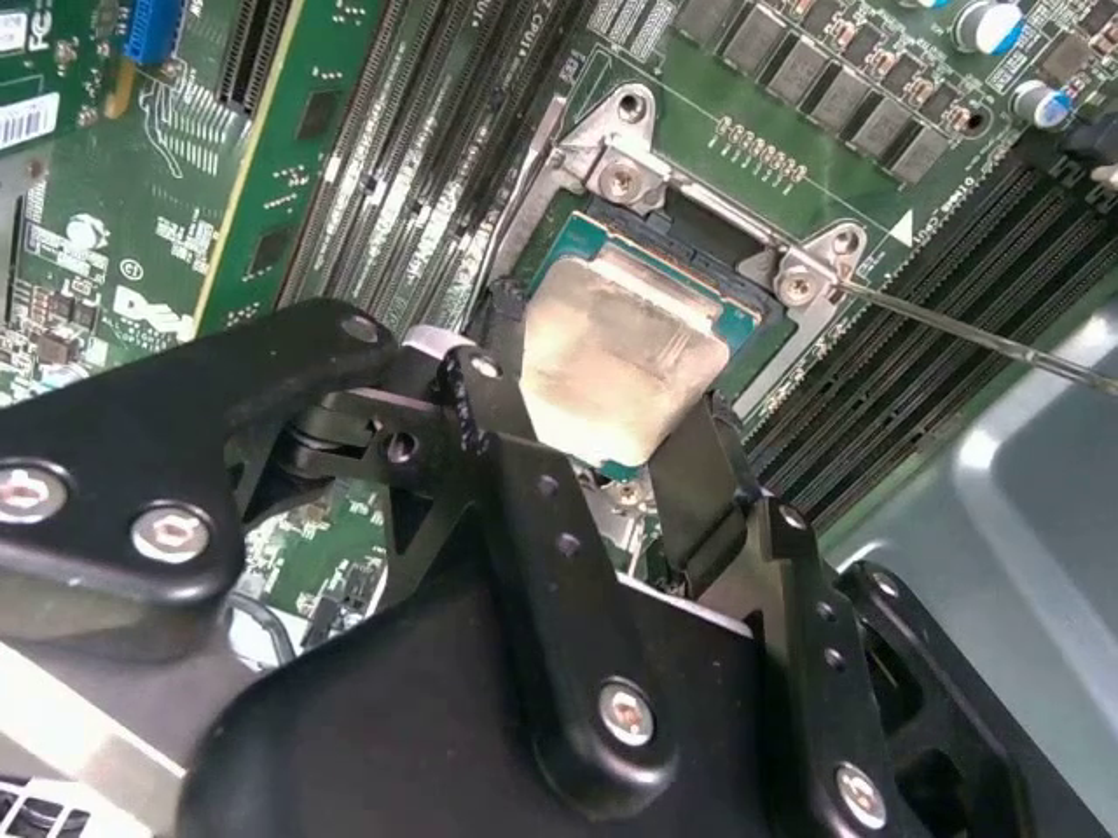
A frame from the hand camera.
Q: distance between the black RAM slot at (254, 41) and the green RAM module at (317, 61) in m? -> about 0.023 m
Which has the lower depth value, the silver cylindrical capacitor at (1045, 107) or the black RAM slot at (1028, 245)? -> the silver cylindrical capacitor
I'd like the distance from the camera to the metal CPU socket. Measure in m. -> about 0.142 m
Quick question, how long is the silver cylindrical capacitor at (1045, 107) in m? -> about 0.011 m
